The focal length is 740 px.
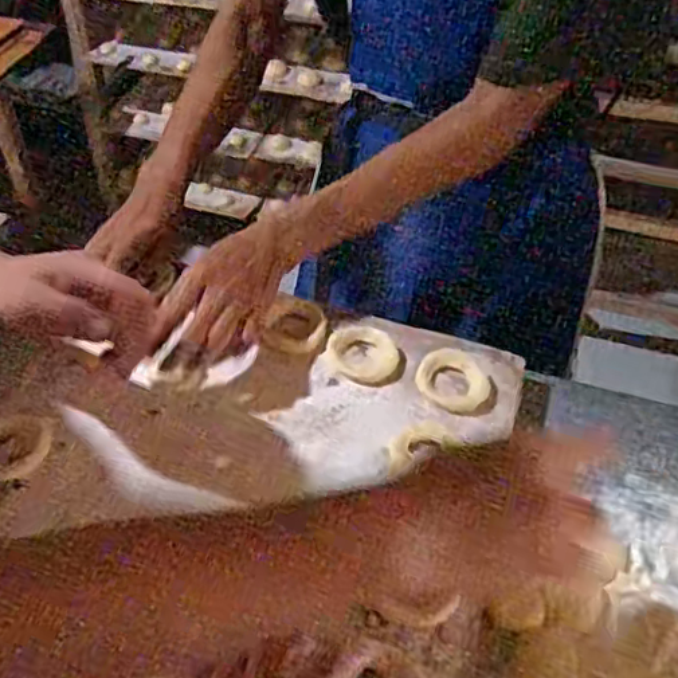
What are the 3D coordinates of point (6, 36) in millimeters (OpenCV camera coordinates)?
(-720, -653, 1493)

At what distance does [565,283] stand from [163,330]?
507 mm

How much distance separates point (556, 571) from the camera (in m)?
0.609

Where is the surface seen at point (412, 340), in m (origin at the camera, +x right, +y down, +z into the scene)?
(0.067, 0.000, 0.715)

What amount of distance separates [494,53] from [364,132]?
0.601 ft

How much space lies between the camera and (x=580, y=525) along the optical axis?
25.21 inches

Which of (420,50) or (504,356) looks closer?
(504,356)

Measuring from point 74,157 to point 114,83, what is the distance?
220 mm

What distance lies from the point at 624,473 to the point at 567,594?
13.1 centimetres

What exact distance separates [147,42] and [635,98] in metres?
1.230

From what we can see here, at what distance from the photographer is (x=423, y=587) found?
567mm

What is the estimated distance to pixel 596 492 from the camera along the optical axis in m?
0.661

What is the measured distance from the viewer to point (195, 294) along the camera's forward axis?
616mm

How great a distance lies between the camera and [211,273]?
2.011 ft

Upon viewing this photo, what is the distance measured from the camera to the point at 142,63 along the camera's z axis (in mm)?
1683

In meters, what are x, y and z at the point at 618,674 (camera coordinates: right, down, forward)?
(0.187, 0.226, 0.558)

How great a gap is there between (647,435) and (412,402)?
215 millimetres

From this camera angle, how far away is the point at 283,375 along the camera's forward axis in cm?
67.4

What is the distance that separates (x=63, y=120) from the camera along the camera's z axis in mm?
1755

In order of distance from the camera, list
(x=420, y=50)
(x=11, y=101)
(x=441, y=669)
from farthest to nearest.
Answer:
(x=11, y=101) > (x=420, y=50) > (x=441, y=669)

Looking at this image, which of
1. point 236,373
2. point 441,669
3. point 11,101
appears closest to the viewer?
point 441,669

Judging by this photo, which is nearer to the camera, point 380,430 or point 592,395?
point 380,430

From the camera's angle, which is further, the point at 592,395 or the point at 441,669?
the point at 592,395
